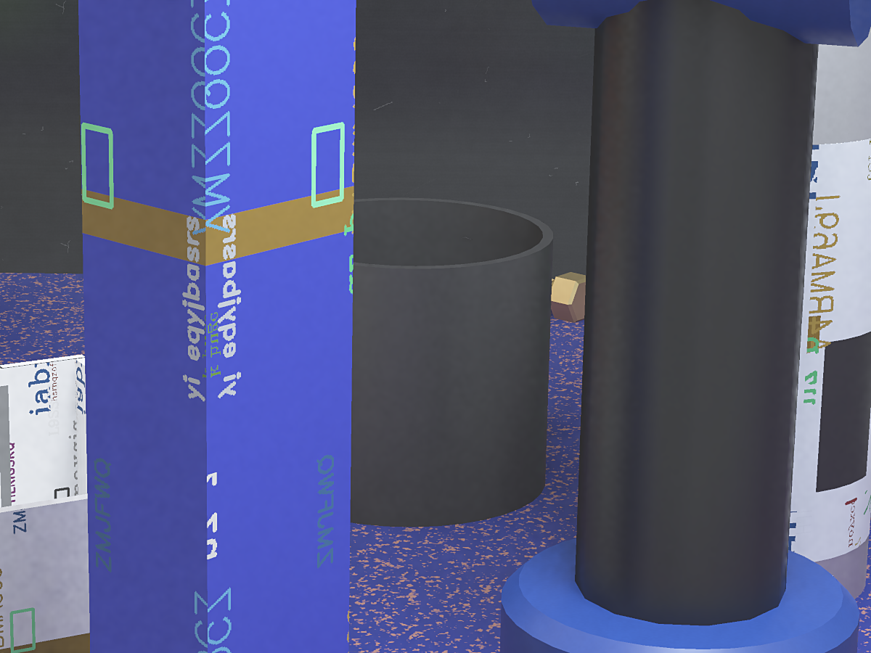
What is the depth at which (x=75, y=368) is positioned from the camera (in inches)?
27.19

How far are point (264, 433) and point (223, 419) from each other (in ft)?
0.04

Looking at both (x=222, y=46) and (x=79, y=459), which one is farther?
(x=79, y=459)

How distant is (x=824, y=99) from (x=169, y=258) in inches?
8.39

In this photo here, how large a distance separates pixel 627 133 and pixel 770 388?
0.216ft

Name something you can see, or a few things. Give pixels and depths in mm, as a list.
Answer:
- mug [448, 361]: 740 mm

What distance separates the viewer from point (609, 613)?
0.60 metres

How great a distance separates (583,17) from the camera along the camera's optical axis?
0.57 metres

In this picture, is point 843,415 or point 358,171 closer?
point 843,415

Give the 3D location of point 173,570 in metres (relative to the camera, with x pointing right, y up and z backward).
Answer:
(-0.052, -0.048, -0.523)

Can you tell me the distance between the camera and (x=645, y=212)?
1.881ft

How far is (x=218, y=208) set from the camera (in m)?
0.50

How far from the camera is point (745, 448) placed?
1.924 ft

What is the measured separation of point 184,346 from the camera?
0.51m

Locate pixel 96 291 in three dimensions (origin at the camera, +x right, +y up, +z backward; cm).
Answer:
(-6.7, 0.7, -52.2)

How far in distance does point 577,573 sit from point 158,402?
14.0 cm

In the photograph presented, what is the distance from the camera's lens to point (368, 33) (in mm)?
1203
